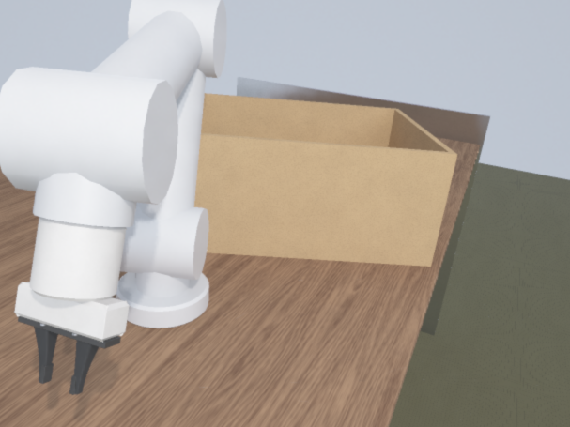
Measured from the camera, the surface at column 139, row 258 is 650 millimetres away.
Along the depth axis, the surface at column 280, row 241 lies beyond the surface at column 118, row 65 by 449 millimetres.
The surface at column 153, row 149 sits 382 millimetres from the camera.
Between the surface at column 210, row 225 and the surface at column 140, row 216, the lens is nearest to the surface at column 140, row 216.
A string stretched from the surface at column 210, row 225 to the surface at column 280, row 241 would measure 129 millimetres.
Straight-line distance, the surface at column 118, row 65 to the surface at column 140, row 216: 258 millimetres.
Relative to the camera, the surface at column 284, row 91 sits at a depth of 2164 millimetres.
